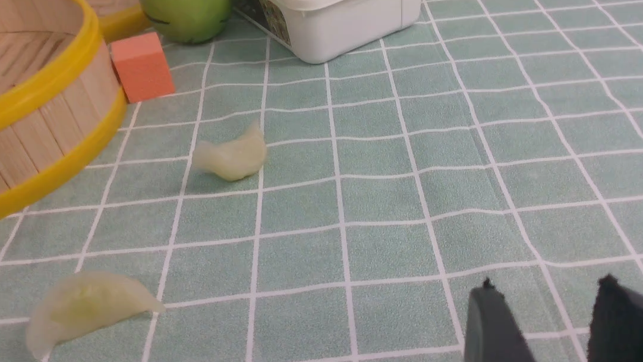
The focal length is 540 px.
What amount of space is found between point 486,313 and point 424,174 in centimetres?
23.0

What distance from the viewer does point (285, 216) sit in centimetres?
30.9

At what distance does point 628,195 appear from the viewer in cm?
29.3

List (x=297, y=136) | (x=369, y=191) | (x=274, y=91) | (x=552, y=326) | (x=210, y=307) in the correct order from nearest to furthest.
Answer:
1. (x=552, y=326)
2. (x=210, y=307)
3. (x=369, y=191)
4. (x=297, y=136)
5. (x=274, y=91)

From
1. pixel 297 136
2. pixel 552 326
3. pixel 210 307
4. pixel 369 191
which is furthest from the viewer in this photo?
pixel 297 136

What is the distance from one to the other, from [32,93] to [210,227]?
12.9cm

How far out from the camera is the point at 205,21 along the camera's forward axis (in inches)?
17.92

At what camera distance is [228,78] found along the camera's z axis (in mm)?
429

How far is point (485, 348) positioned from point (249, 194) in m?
0.25

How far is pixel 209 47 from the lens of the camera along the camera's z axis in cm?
47.1

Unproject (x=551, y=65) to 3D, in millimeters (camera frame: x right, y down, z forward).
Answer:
(170, -85, 398)

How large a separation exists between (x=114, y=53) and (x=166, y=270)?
19.4 cm

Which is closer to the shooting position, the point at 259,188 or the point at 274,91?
the point at 259,188

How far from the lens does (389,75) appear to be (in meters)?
0.41

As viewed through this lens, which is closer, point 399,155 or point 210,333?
point 210,333

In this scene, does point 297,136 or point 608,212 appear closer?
point 608,212

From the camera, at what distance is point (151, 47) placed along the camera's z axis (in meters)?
0.41

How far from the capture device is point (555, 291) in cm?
25.3

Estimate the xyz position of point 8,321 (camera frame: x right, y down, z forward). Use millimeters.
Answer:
(-157, 71, 274)

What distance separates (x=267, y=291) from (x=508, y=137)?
18.3cm

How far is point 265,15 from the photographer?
1.489 ft

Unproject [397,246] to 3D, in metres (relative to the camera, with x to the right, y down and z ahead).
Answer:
(0.040, 0.035, 0.284)

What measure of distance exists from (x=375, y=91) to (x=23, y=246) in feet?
0.81
